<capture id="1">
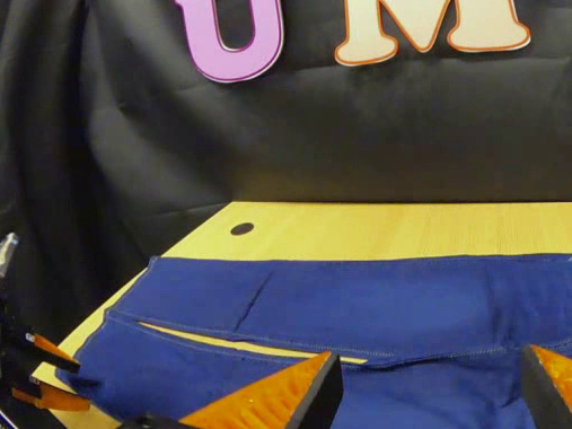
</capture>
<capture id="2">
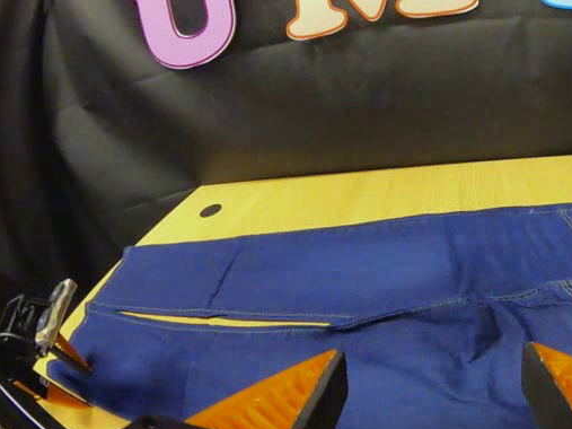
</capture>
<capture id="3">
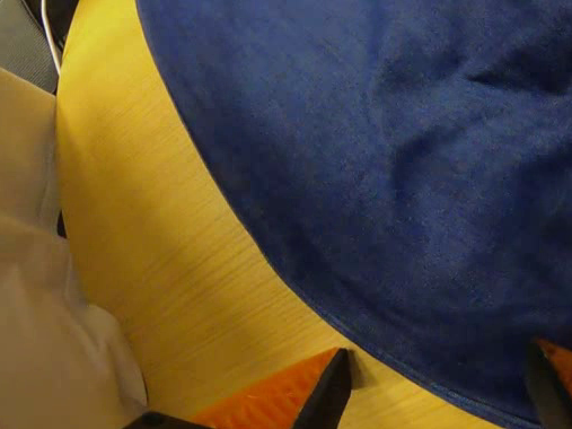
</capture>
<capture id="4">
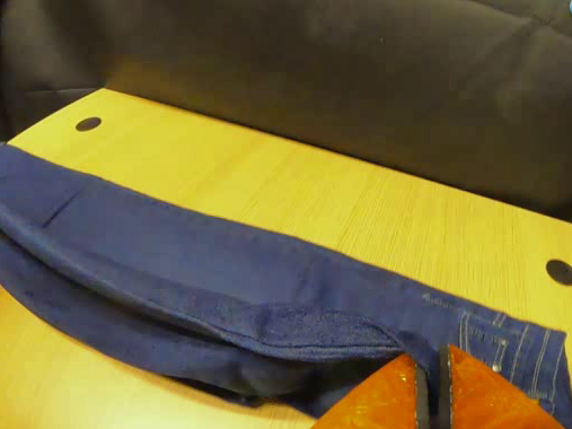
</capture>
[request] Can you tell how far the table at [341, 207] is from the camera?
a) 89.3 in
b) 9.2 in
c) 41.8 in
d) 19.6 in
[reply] d
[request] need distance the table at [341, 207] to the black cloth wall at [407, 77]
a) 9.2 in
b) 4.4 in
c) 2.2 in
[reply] a
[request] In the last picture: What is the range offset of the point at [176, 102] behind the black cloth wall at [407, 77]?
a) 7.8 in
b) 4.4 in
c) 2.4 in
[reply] a
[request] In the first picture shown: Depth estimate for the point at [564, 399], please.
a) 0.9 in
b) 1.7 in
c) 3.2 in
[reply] c
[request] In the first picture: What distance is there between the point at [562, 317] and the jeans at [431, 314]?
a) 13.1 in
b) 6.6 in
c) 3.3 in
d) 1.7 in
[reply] b
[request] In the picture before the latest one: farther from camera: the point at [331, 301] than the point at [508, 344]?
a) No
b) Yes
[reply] b
